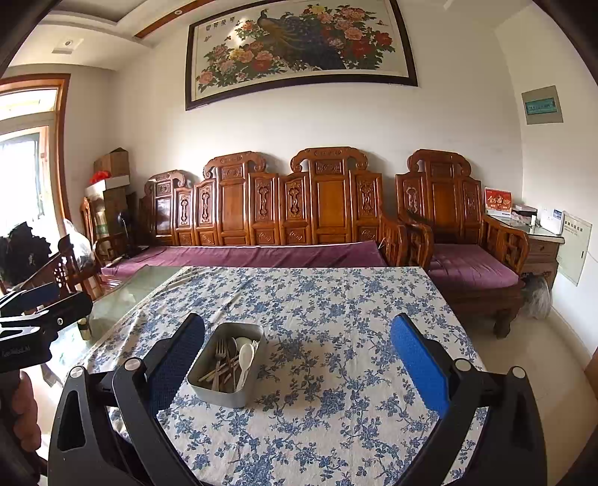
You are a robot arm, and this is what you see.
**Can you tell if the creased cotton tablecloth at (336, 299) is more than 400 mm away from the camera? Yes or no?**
Yes.

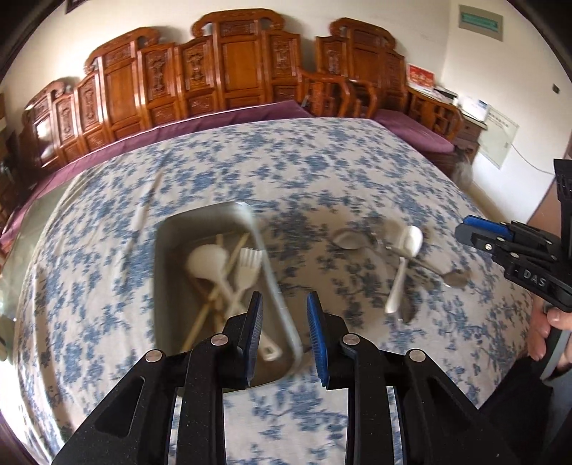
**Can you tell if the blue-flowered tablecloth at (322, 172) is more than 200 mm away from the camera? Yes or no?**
Yes.

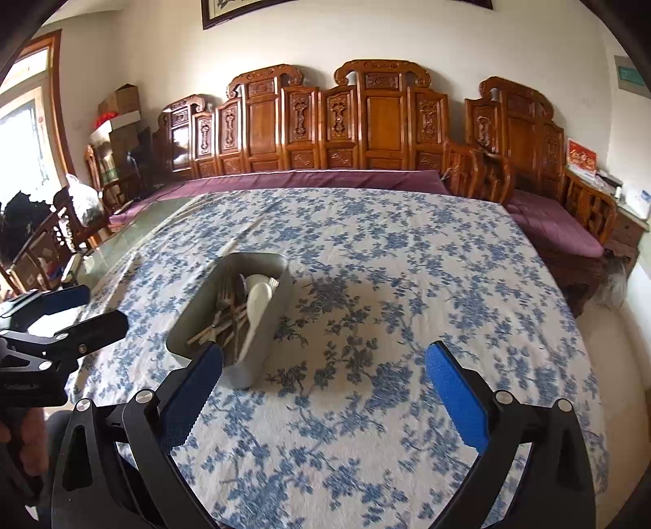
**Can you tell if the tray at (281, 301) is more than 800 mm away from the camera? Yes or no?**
No.

